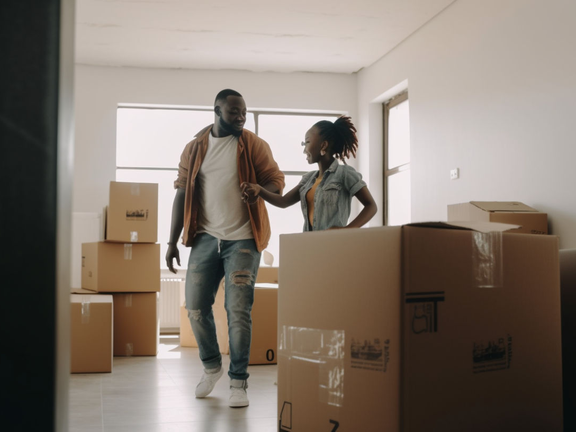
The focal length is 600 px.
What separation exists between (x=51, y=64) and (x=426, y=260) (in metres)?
0.68

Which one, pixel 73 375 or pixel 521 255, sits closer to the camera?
pixel 521 255

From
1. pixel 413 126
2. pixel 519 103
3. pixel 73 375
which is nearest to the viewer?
pixel 73 375

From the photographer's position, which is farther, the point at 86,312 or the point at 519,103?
the point at 519,103

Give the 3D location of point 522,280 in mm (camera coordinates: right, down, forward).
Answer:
(413, 113, 1057)

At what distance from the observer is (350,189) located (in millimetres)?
2290

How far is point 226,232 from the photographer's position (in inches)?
93.4

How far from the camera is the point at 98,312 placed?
321cm

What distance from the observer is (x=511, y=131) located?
3.89 meters

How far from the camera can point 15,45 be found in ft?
1.13

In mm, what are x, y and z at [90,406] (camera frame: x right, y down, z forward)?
(-749, 720, 2268)

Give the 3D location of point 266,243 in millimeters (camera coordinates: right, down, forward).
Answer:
(-88, 111, 2406)

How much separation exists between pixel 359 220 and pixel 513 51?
2.37 m

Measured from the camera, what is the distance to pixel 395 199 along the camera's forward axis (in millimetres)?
6025

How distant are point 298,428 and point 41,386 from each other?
793mm

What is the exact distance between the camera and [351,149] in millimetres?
2474

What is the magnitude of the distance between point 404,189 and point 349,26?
1.65 metres

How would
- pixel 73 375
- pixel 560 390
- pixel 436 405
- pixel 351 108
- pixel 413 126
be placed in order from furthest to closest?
1. pixel 351 108
2. pixel 413 126
3. pixel 73 375
4. pixel 560 390
5. pixel 436 405

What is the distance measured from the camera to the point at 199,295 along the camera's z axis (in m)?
2.38

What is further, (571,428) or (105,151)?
(105,151)

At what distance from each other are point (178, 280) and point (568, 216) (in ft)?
12.0

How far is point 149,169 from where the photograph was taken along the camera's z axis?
20.0 ft

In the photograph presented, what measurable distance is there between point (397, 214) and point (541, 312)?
4938 mm
